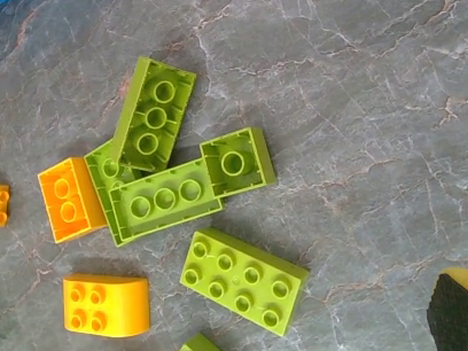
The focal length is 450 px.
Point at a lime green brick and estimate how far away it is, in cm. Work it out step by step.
Location: (228, 271)
Edges: (188, 256), (295, 303)
Size in pixels = √((295 - 188)² + (303 - 256)²) = 117 px
Real size ≈ 6.3 cm
Depth = focal length · real size / size in pixels = 450 · 6.3 / 117 = 24.2 cm
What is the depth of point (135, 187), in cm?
27.1
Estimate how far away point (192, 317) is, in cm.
26.9
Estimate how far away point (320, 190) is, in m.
0.241
